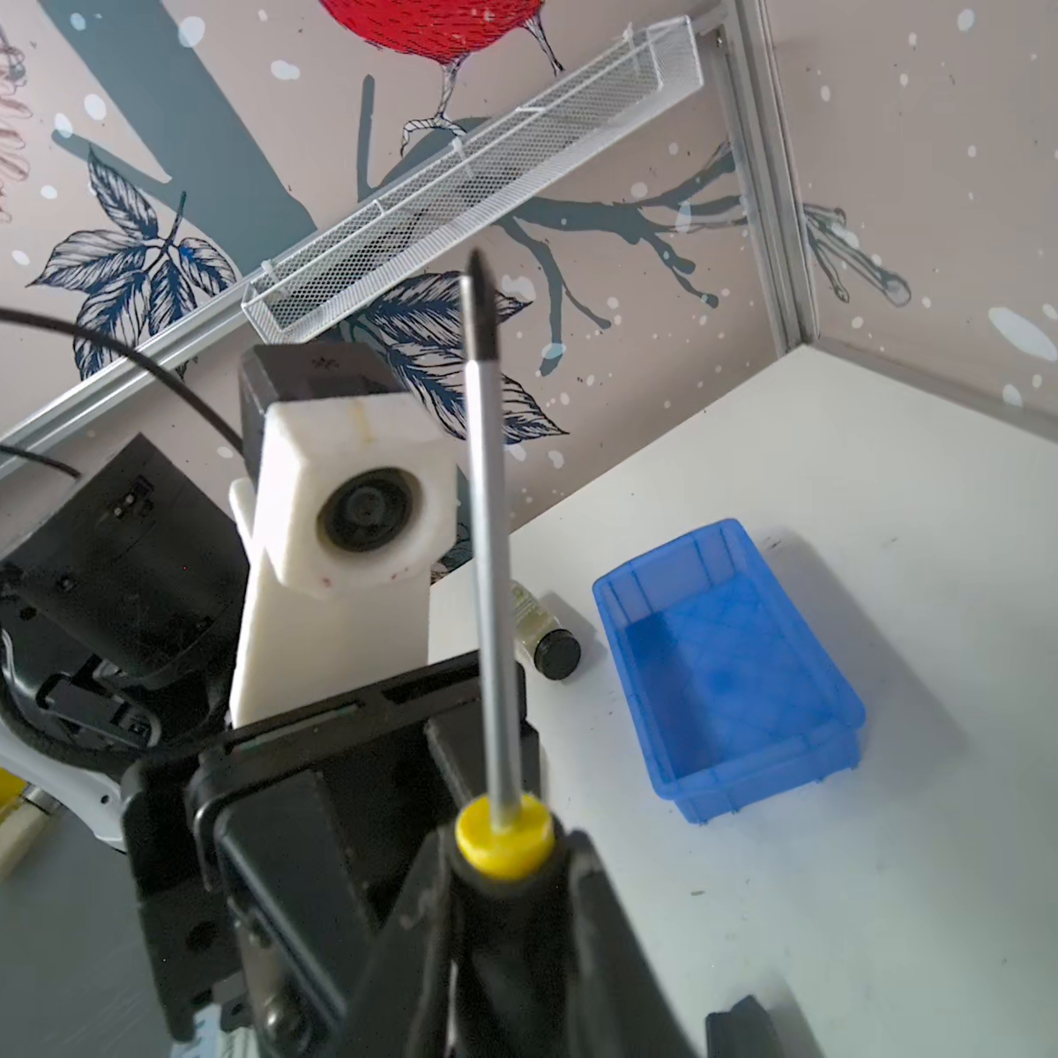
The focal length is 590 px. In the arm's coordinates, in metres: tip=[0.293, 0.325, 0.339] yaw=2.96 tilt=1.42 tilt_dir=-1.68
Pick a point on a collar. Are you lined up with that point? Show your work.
Collar: pixel (502, 839)
Where the gripper would land if lowered straight down: (499, 858)
Error right in the picture ≈ 0.005 m
Error up in the picture ≈ -0.003 m
Picture right, in the arm's axes = (cos(yaw), sin(yaw)) = (cos(2.96), sin(2.96)) = (-0.984, 0.181)
Picture up, in the arm's axes = (-sin(yaw), cos(yaw)) = (-0.181, -0.984)
Move = error right × picture right + error up × picture up = 0.005 × (-0.984, 0.181) + (-0.003) × (-0.181, -0.984) = (-0.004, 0.004) m
Goal = tip + move = (0.293, 0.325) + (-0.004, 0.004) = (0.289, 0.329) m
Length of the move = √((-0.004)² + 0.004²) = 0.006 m
Lined up (within 0.02 m)? 0.006 < 0.02, so yes
